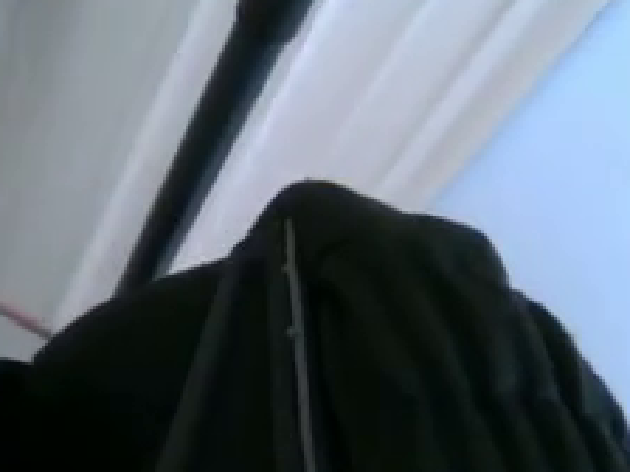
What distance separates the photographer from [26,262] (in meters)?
0.943

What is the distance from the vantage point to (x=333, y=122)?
110.2cm

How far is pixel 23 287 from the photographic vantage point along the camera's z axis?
97.7 centimetres

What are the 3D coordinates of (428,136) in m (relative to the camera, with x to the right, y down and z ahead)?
(0.162, -0.143, 1.358)

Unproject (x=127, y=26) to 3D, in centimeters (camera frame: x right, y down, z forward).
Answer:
(-14.3, -15.8, 69.7)

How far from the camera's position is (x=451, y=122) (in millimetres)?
1369

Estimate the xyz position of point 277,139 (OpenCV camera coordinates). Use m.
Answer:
(-0.045, -0.108, 1.041)

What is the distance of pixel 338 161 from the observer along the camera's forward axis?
122.9cm

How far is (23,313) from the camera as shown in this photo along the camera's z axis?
3.343ft

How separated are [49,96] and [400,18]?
0.397 m

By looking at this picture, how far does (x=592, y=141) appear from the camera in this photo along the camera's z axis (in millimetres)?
1400

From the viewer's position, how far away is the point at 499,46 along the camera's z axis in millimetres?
1219

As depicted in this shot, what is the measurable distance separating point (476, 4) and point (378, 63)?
0.441 feet

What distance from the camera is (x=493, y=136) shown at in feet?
5.019
